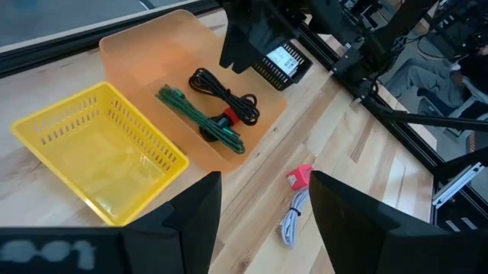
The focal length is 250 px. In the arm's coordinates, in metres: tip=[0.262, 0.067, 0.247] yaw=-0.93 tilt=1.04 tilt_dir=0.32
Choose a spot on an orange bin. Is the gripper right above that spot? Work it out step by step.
Orange bin: pixel (155, 53)
Spot straight below the gripper: (153, 262)
Gap right in the picture ≈ -0.069 m
Gap up in the picture ≈ 0.327 m
Picture right, in the arm's axes = (cos(yaw), sin(yaw)) = (cos(-0.93), sin(-0.93)) = (0.598, -0.802)
Picture up, in the arm's axes = (-sin(yaw), cos(yaw)) = (0.802, 0.598)
Move = gap right × picture right + gap up × picture up = -0.069 × (0.598, -0.802) + 0.327 × (0.802, 0.598) = (0.221, 0.251) m
Goal = tip + move = (0.262, 0.067) + (0.221, 0.251) = (0.483, 0.318) m
Distance to move = √(0.221² + 0.251²) = 0.334 m
Lined up (within 0.02 m)? 0.334 ≥ 0.02, so no
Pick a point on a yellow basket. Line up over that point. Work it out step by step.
Yellow basket: pixel (90, 136)
Spot straight below the gripper: (153, 262)
Gap right in the picture ≈ -0.111 m
Gap up in the picture ≈ 0.140 m
Picture right, in the arm's axes = (cos(yaw), sin(yaw)) = (cos(-0.93), sin(-0.93)) = (0.598, -0.802)
Picture up, in the arm's axes = (-sin(yaw), cos(yaw)) = (0.802, 0.598)
Move = gap right × picture right + gap up × picture up = -0.111 × (0.598, -0.802) + 0.140 × (0.802, 0.598) = (0.046, 0.173) m
Goal = tip + move = (0.262, 0.067) + (0.046, 0.173) = (0.308, 0.240) m
Distance to move = √(0.046² + 0.173²) = 0.179 m
Lined up before moving (within 0.02 m)? 0.179 ≥ 0.02, so no
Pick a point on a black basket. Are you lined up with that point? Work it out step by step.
Black basket: pixel (277, 77)
Spot straight below the gripper: (153, 262)
Gap right in the picture ≈ 0.172 m
Gap up in the picture ≈ 0.364 m
Picture right, in the arm's axes = (cos(yaw), sin(yaw)) = (cos(-0.93), sin(-0.93)) = (0.598, -0.802)
Picture up, in the arm's axes = (-sin(yaw), cos(yaw)) = (0.802, 0.598)
Move = gap right × picture right + gap up × picture up = 0.172 × (0.598, -0.802) + 0.364 × (0.802, 0.598) = (0.395, 0.080) m
Goal = tip + move = (0.262, 0.067) + (0.395, 0.080) = (0.657, 0.147) m
Distance to move = √(0.395² + 0.080²) = 0.403 m
Lined up (within 0.02 m)? 0.403 ≥ 0.02, so no
